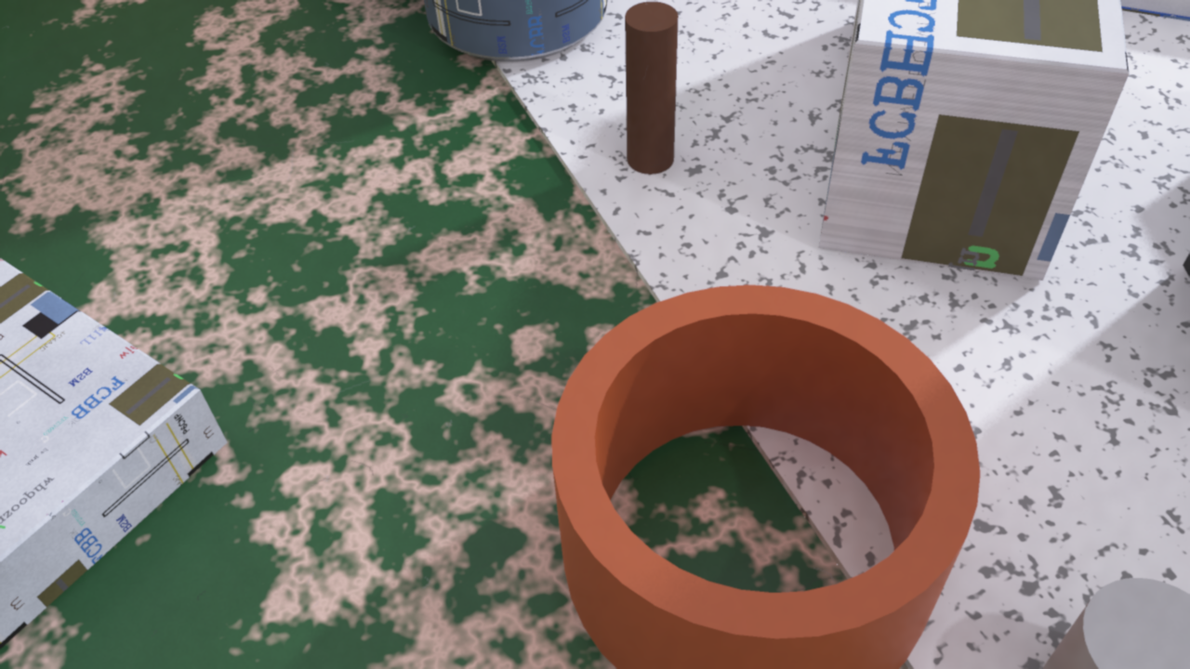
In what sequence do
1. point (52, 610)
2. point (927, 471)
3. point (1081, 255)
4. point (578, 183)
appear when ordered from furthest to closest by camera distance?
point (578, 183), point (1081, 255), point (52, 610), point (927, 471)

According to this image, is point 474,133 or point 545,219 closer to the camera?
point 545,219

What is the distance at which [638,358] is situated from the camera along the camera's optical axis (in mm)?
262

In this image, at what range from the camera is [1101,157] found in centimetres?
37.2

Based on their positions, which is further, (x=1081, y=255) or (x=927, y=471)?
(x=1081, y=255)

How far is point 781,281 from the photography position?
1.112ft

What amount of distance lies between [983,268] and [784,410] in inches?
3.62

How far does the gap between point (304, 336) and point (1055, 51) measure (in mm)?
231

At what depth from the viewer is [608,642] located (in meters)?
0.251

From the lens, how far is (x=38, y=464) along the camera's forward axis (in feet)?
0.898

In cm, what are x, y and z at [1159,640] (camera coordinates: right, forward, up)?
(11.8, 22.3, -6.4)

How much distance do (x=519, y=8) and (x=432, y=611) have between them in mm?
229

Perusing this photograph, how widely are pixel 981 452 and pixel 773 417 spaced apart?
0.058m

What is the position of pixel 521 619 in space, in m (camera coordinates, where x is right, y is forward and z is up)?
(-0.019, 0.270, -0.072)

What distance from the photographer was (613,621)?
9.41 inches

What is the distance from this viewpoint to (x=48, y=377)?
0.958ft

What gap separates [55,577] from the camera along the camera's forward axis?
10.78 inches
